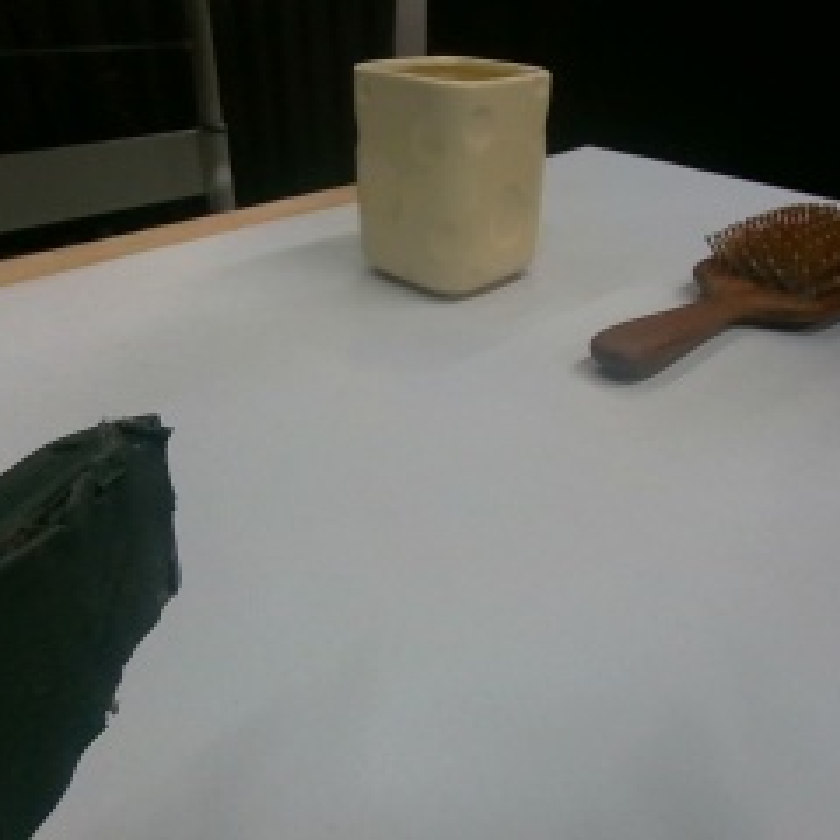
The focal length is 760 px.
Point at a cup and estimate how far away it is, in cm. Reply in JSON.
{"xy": [449, 166], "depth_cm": 36.8}
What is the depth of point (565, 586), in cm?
23.1
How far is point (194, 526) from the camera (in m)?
0.247
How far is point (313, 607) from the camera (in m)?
0.219
